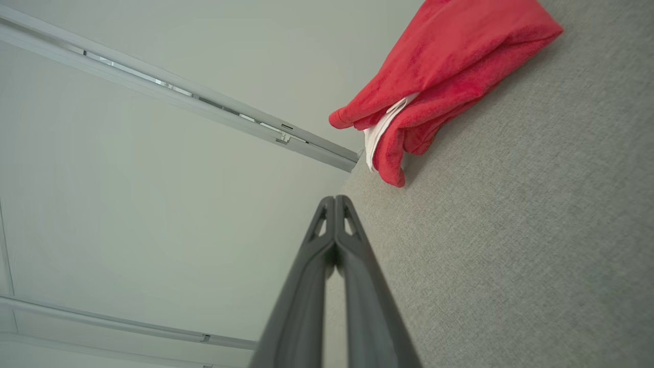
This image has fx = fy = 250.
Input: hey which is further back, the garment at (444, 76) or the spot at (312, 48)
Output: The spot at (312, 48).
Input: depth from camera for the spot at (106, 128)
Output: 64.2 cm.
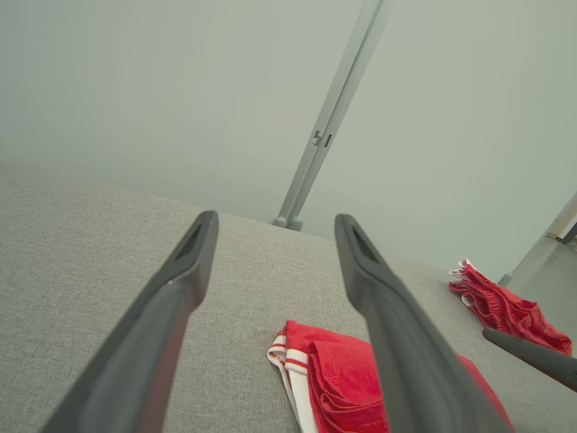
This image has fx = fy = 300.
Input: hey which is further back, the red garment at (327, 379) or the spot at (165, 99)
Output: The spot at (165, 99).
Input: depth from camera for the spot at (321, 65)
Output: 65.3 cm.
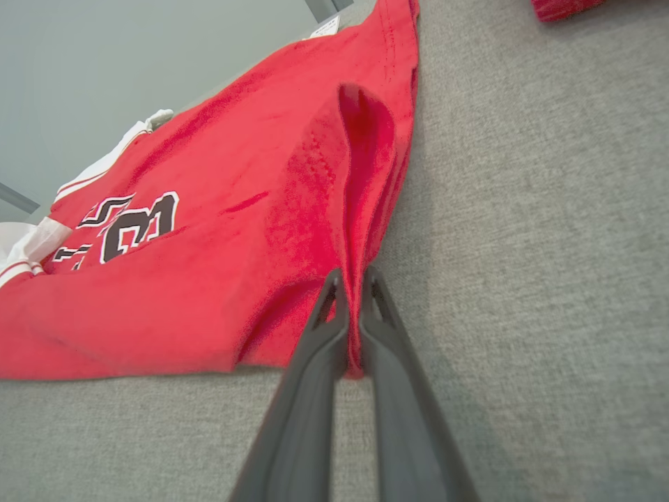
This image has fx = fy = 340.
Input: hey which is further back, the spot at (552, 382) or the spot at (180, 274)
Output: The spot at (180, 274).
Input: depth from camera for the spot at (523, 408)
Output: 8.2 cm.
